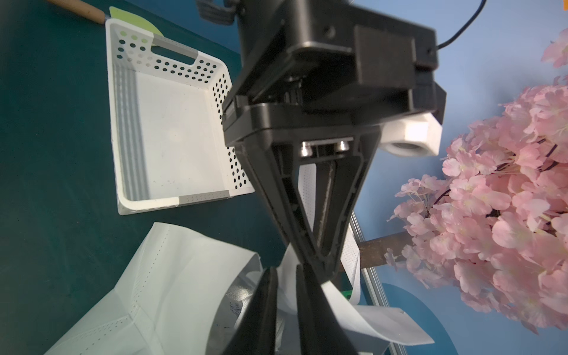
Q: What is the separation between the fingertips and the white perforated basket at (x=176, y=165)? Reply in plain English.
A: Distance from the claw tips to the white perforated basket is estimated at 36.1 centimetres.
